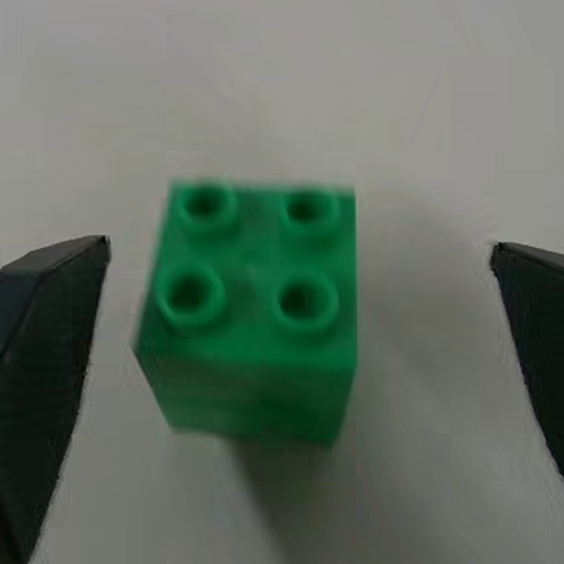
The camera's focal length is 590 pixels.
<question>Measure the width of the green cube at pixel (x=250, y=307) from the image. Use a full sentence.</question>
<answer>The width across the green cube at pixel (x=250, y=307) works out to 1.3 inches.</answer>
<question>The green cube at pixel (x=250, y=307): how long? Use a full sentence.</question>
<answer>A ruler laid along the green cube at pixel (x=250, y=307) would read about 1.9 inches.</answer>
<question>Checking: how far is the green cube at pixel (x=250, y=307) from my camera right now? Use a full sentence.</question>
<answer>The estimated depth of the green cube at pixel (x=250, y=307) from the camera is 3.6 inches.</answer>
